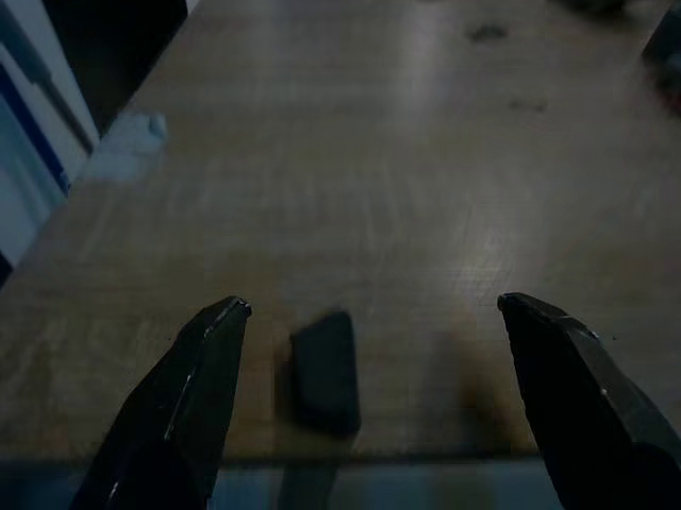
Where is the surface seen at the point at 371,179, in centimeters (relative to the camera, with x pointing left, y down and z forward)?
(-1.2, -3.1, 17.8)

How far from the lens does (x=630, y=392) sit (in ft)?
0.223

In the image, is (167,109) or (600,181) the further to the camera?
(167,109)

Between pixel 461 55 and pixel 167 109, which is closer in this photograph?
pixel 167 109

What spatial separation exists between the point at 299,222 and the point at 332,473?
0.286 feet

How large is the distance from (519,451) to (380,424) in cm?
3.4

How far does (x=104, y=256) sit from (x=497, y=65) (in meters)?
0.245

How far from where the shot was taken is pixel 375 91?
0.776ft

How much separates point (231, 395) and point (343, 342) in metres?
0.037

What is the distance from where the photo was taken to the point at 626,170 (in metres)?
0.182

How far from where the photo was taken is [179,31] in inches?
12.02

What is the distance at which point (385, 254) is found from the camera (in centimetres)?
14.7

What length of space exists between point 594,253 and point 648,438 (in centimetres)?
9.9

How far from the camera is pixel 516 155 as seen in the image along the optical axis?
19.0 centimetres

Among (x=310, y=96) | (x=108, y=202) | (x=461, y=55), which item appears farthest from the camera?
(x=461, y=55)

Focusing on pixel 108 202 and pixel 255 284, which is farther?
pixel 108 202

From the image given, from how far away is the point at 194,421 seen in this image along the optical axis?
71 mm

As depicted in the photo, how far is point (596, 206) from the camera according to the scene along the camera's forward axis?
0.540 ft

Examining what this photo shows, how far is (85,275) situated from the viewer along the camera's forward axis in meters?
0.140

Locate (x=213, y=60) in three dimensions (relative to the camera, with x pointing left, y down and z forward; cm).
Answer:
(8.2, -12.2, 26.8)

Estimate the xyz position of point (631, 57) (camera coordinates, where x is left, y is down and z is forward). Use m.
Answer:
(-0.187, -0.127, 0.276)

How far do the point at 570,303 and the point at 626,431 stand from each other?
0.076m

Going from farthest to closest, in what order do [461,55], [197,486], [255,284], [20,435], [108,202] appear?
[461,55]
[108,202]
[255,284]
[20,435]
[197,486]
